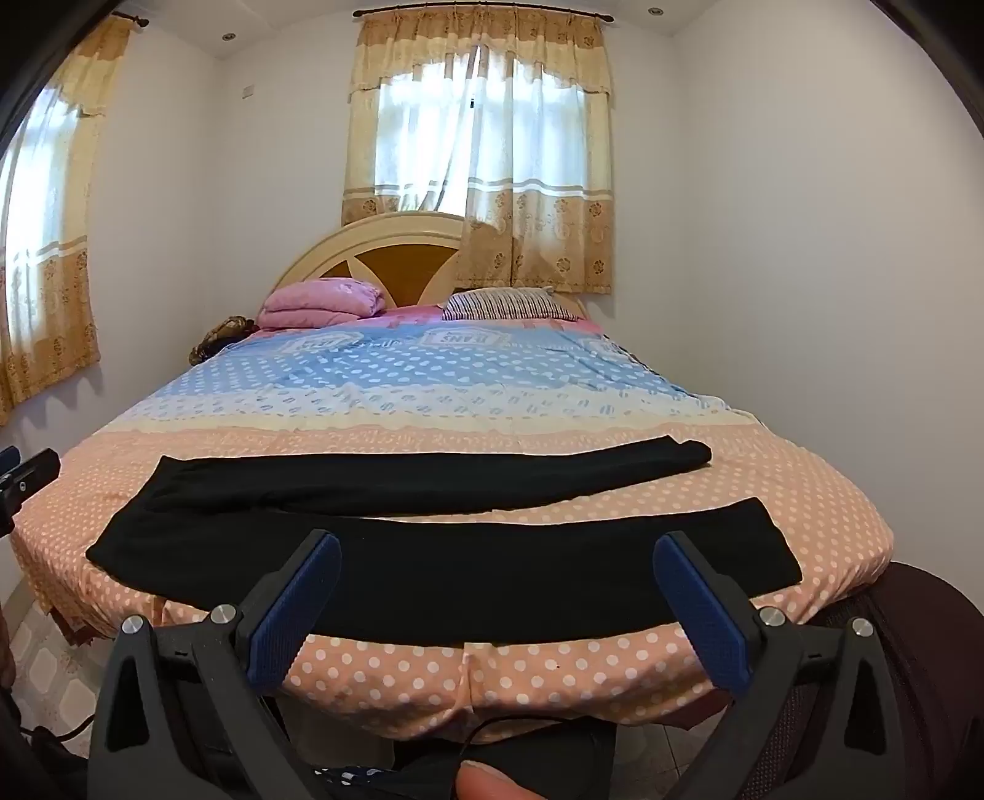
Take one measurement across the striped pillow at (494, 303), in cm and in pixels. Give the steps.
True size ≈ 53.6 cm
Endpoints: (446, 303), (560, 304)
Apparent size = √((560 − 446)² + (304 − 303)²) = 114 px
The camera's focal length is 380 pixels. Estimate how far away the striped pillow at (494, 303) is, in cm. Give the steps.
Distance from the camera = focal length × true size / apparent size = 380 × 53.6 / 114 = 178.7 cm
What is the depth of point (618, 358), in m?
1.150
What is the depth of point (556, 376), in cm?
93.1
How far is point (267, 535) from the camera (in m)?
0.353
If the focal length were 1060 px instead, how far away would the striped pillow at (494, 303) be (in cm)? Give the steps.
Distance from the camera = focal length × true size / apparent size = 1060 × 53.6 / 114 = 498.4 cm
